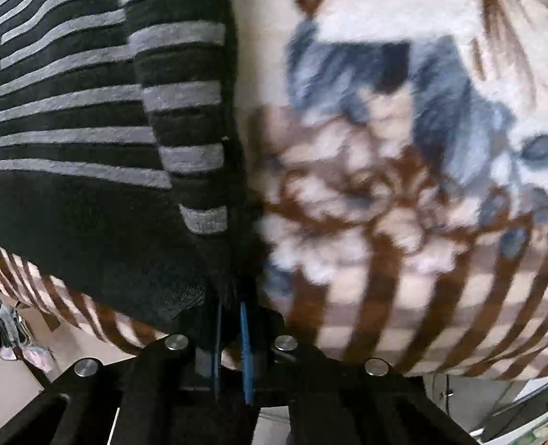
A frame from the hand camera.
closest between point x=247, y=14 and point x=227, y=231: point x=247, y=14
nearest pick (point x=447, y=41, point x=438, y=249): point x=447, y=41
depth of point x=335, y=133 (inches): 3.1
